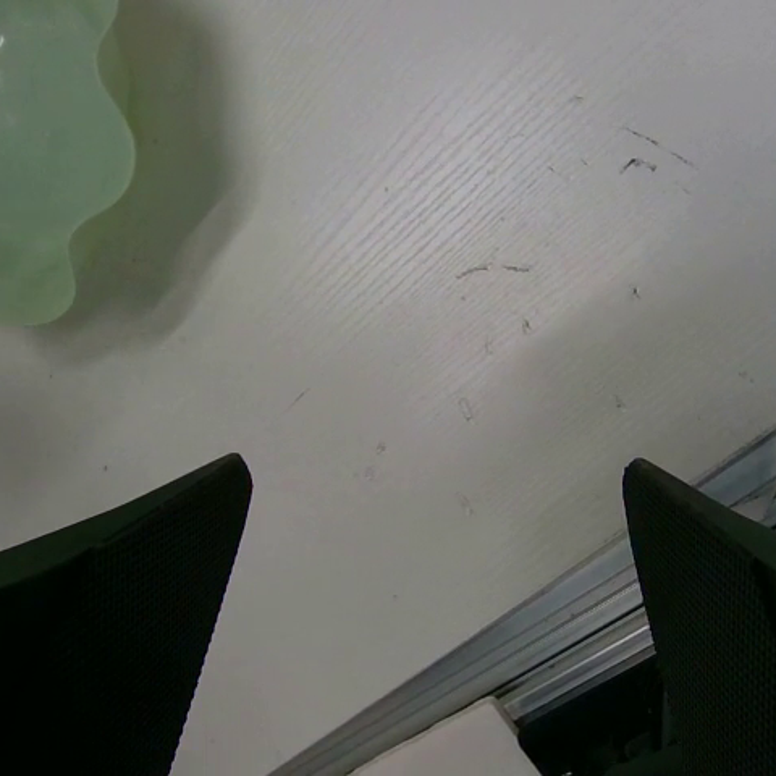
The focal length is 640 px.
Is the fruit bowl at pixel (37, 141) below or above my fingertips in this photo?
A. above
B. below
A
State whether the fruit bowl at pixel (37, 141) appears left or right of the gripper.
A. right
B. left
B
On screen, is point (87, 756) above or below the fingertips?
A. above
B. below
B
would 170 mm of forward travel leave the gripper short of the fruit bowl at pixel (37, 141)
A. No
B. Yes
B
